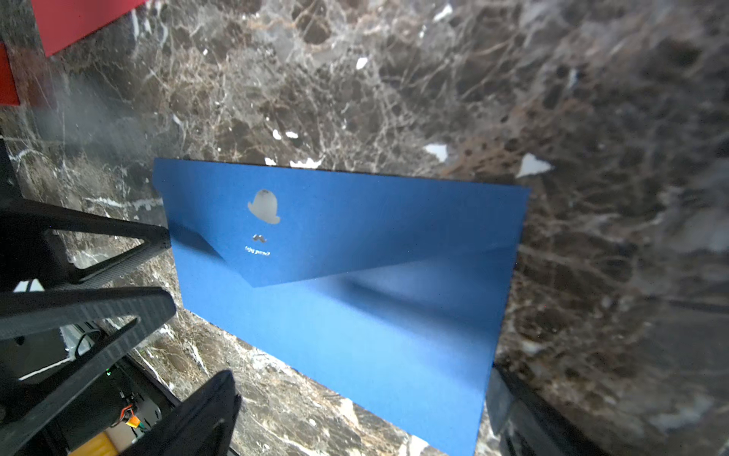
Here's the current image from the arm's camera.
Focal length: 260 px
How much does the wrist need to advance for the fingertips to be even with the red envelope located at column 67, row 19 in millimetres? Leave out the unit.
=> 169
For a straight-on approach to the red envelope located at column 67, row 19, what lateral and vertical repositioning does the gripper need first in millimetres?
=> left: 218, up: 136
